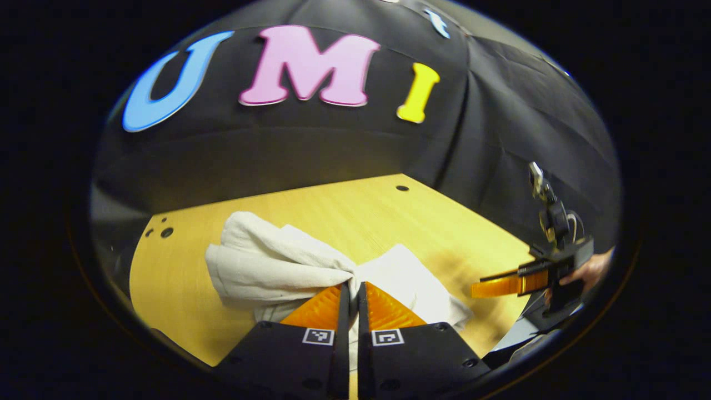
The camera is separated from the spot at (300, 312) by 0.081 m.
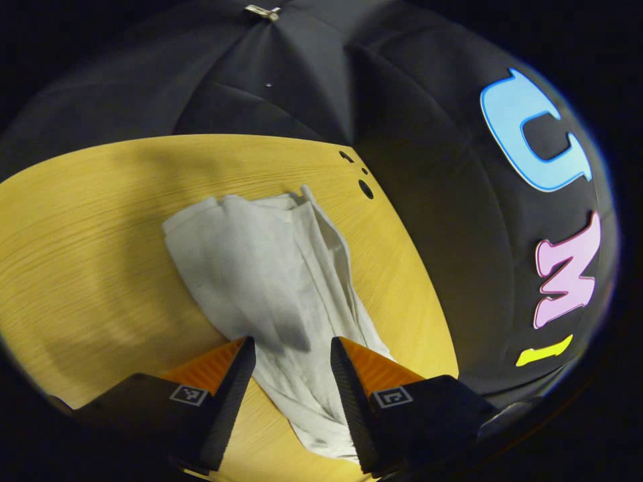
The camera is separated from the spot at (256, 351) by 0.130 m.
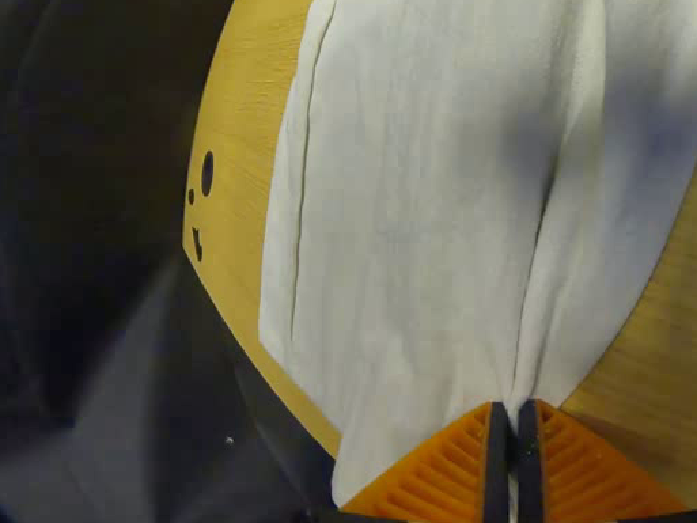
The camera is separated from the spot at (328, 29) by 0.225 m.
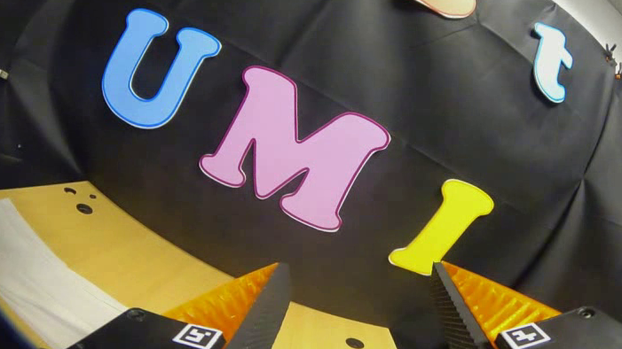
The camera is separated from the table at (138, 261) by 0.623 m.
